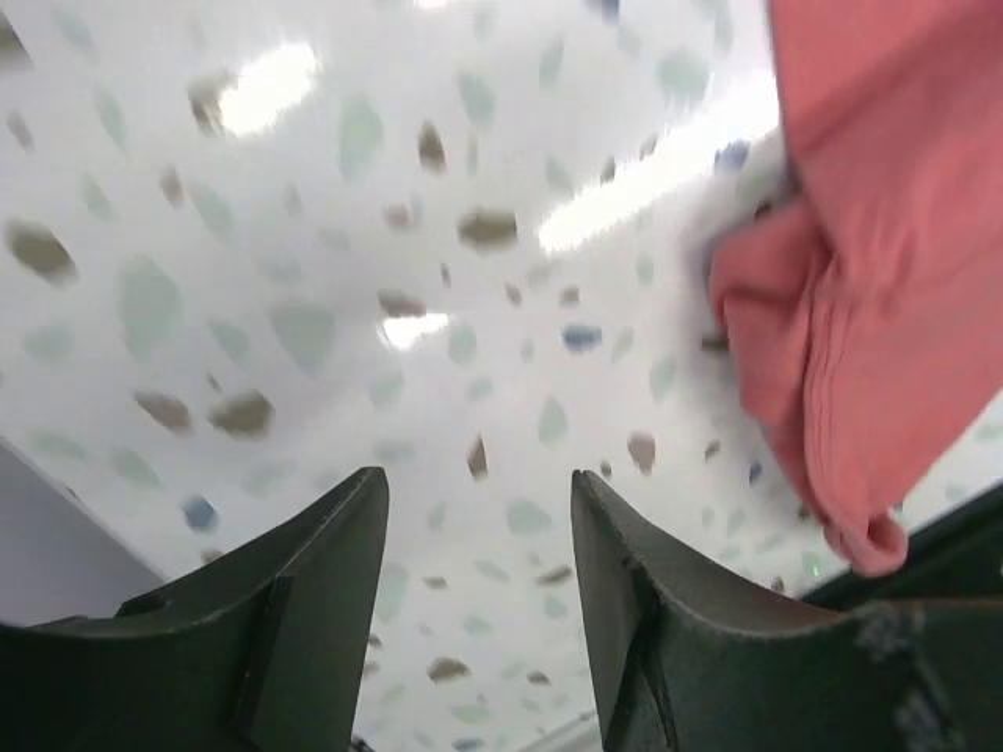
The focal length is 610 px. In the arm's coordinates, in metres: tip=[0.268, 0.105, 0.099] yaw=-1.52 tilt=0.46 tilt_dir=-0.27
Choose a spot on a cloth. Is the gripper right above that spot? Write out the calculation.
Cloth: at (858, 304)
Spot straight below the gripper: (449, 353)
Error right in the image ≈ 0.133 m
Error up in the image ≈ 0.027 m
Image right, in the arm's axes = (cos(yaw), sin(yaw)) = (cos(-1.52), sin(-1.52)) = (0.051, -0.999)
Image up, in the arm's axes = (-sin(yaw), cos(yaw)) = (0.999, 0.051)
Move = error right × image right + error up × image up = 0.133 × (0.051, -0.999) + 0.027 × (0.999, 0.051) = (0.034, -0.131) m
Target = tip + move = (0.268, 0.105) + (0.034, -0.131) = (0.302, -0.026) m
Length of the move = √(0.034² + (-0.131)²) = 0.135 m
Lined up (within 0.02 m)? 0.135 ≥ 0.02, so no
